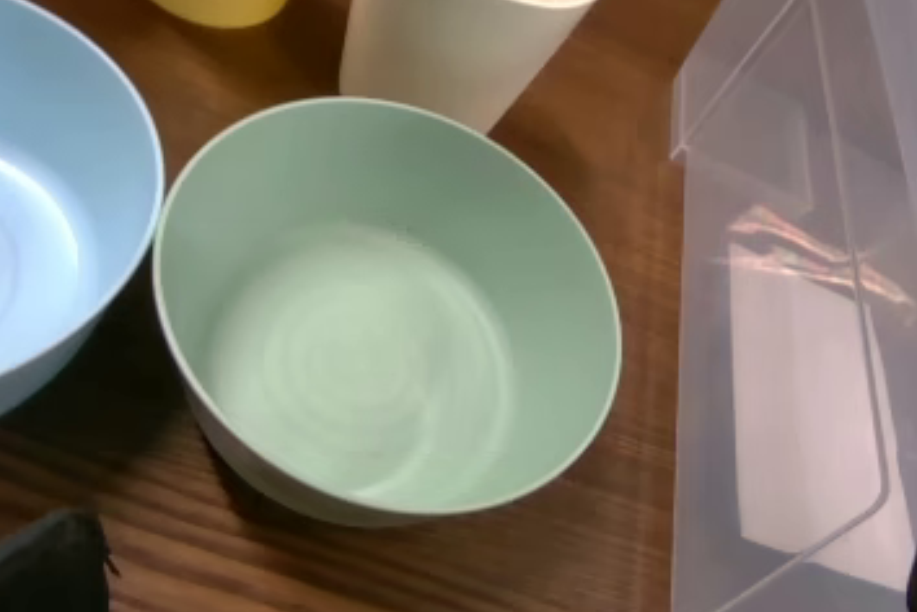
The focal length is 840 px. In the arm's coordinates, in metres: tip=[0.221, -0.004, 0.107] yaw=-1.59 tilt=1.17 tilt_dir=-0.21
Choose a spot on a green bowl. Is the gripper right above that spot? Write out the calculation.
Green bowl: at (389, 304)
Spot straight below the gripper: below the picture
Error right in the picture ≈ 0.011 m
Error up in the picture ≈ 0.113 m
Picture right, in the arm's axes = (cos(yaw), sin(yaw)) = (cos(-1.59), sin(-1.59)) = (-0.019, -1.000)
Picture up, in the arm's axes = (-sin(yaw), cos(yaw)) = (1.000, -0.019)
Move = error right × picture right + error up × picture up = 0.011 × (-0.019, -1.000) + 0.113 × (1.000, -0.019) = (0.113, -0.013) m
Goal = tip + move = (0.221, -0.004) + (0.113, -0.013) = (0.334, -0.017) m
Length of the move = √(0.113² + (-0.013)²) = 0.114 m
Lined up (within 0.02 m)? 0.114 ≥ 0.02, so no
